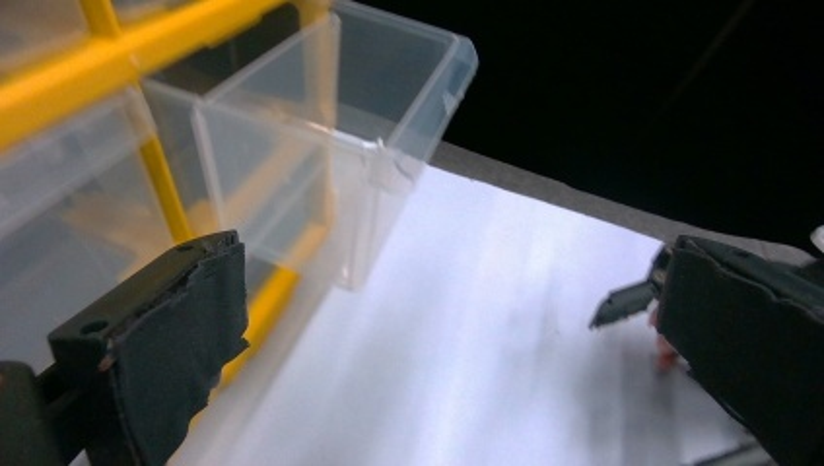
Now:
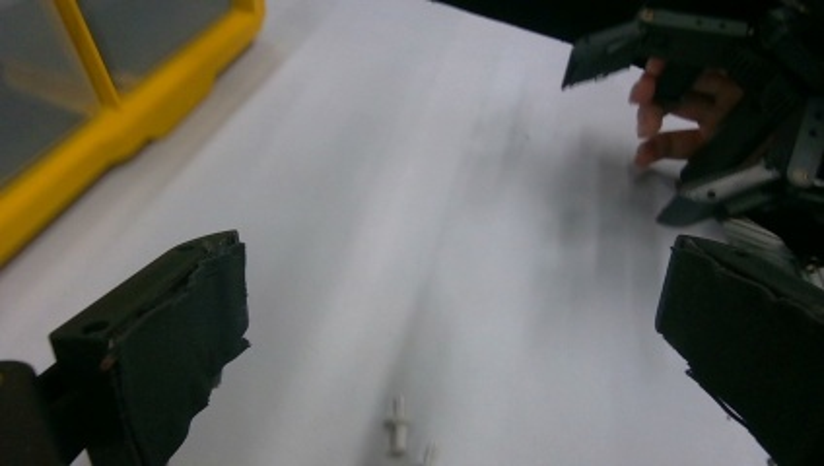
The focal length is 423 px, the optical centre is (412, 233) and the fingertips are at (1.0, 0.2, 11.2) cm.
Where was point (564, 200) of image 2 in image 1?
[591, 397]
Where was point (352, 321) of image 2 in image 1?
out of view
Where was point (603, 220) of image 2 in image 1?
[627, 421]
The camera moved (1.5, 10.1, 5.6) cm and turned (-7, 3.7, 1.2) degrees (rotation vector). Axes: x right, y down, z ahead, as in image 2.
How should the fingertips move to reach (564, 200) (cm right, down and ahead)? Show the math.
Same point in image 1: (591, 397)
Lens distortion: small
Corrected for the turn = (591, 397) rotated by (7, -3.7, -1.2) degrees = (556, 334)
Shift in y = 334 - 200 = 134 px
Pixels from centre = 334 - 233 = 101 px
Depth = (focal length × move down - pixels from centre × move ahead) / shift = (423 × 10.1 - 101 × 5.6) / 134 = (4272.3 - 565.6) / 134 = 3706.7 / 134 = 27.7 cm
Right of the camera = (x - centre x) × depth / focal length = (564 - 412) × 27.7 / 423 = 10.0 cm
Down from the camera = (y - centre y) × depth / focal length = (200 - 233) × 27.7 / 423 = -2.2 cm
From the fingertips = (right, down, depth) - fingertips = (10.0, -2.2, 27.7) - (1.0, 0.2, 11.2) = (9.0, -2.4, 16.5) cm
Would the fingertips close on that exact spot? no
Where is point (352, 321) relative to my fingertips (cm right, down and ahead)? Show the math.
Same point in image 1: out of view, so can't triangulate
Depth by eye ≈ 19.5 cm
Right of the camera = (x - centre x) × depth / focal length = (352 - 412) × 19.5 / 423 = -2.8 cm
Down from the camera = (y - centre y) × depth / focal length = (321 - 233) × 19.5 / 423 = 4.1 cm
From the fingertips = (right, down, depth) - fingertips = (-2.8, 4.1, 19.5) - (1.0, 0.2, 11.2) = (-3.8, 3.9, 8.3) cm
Would the fingertips close on that exact spot? no
